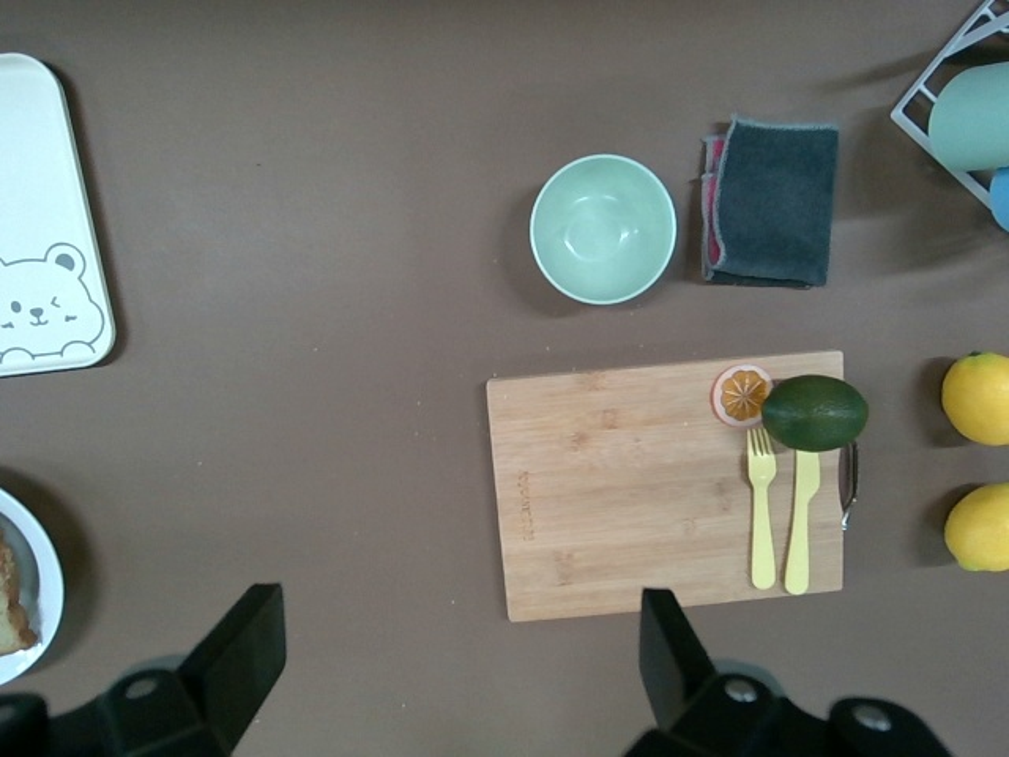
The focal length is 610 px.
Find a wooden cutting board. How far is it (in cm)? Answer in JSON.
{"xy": [621, 484], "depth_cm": 57.1}
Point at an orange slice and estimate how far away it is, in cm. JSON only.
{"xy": [741, 390], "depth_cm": 55.3}
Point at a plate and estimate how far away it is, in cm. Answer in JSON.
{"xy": [29, 543], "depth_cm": 55.8}
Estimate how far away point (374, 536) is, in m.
0.59
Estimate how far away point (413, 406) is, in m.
0.57
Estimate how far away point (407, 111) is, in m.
0.53
